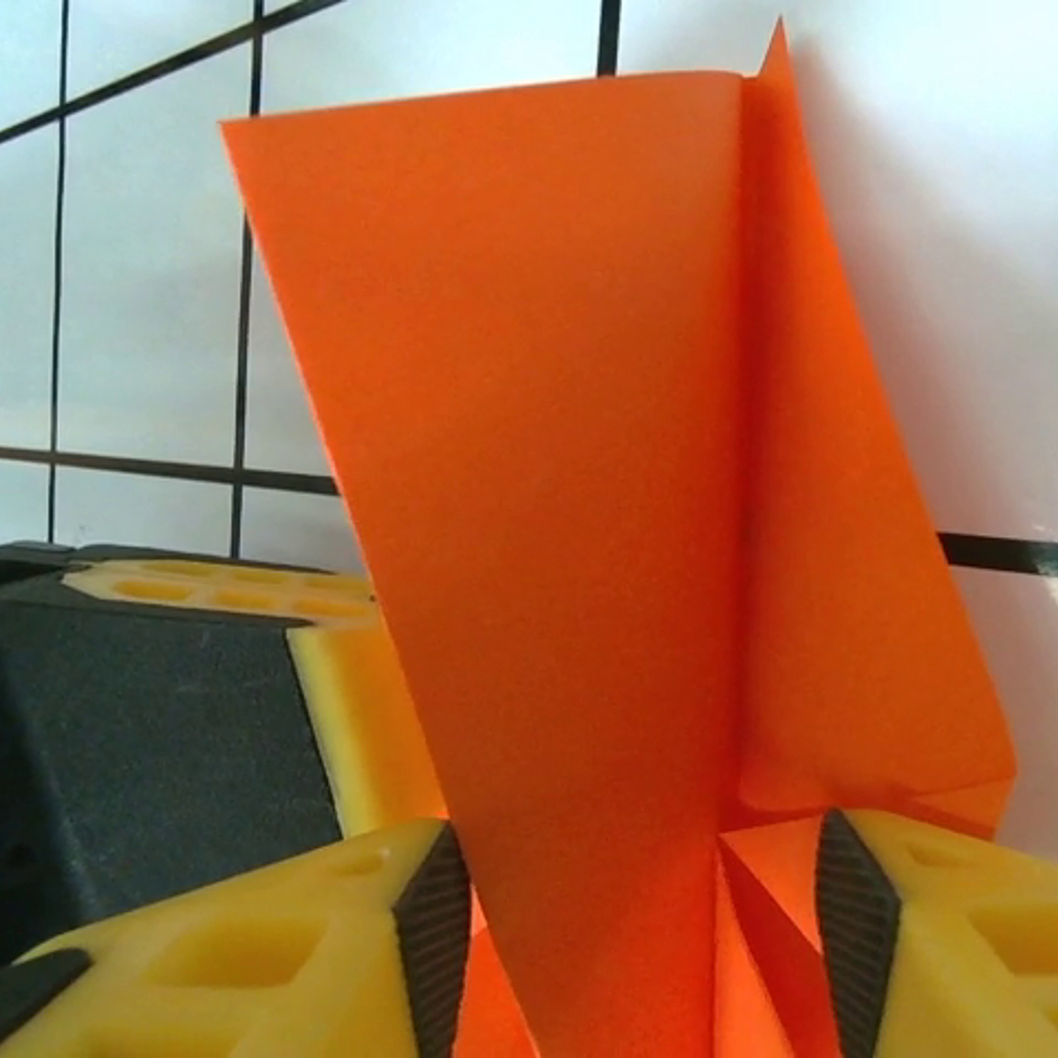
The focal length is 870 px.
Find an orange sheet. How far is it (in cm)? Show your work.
Location: (666, 596)
Edge pixels: (504, 91), (781, 951)
Span in pixels = √((781 − 504)² + (951 − 91)²) = 904 px
Real span ≈ 9.9 cm
Depth = focal length × real span ÷ span in pixels = 870 × 9.9 ÷ 904 = 9.5 cm
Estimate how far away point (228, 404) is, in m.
0.201
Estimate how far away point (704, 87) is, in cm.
9.7
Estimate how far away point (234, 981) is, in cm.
7.2
